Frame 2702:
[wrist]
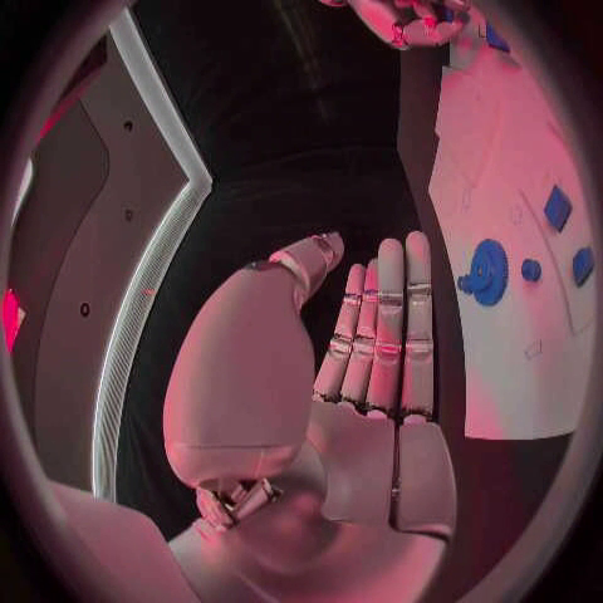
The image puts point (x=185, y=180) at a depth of 1142 millimeters.
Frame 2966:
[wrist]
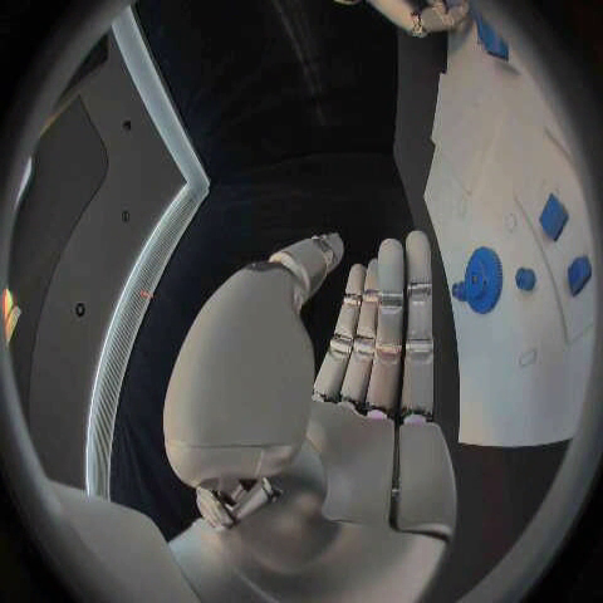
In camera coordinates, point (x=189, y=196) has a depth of 1139 millimeters.
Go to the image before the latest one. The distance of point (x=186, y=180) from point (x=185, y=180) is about 11 millimeters.
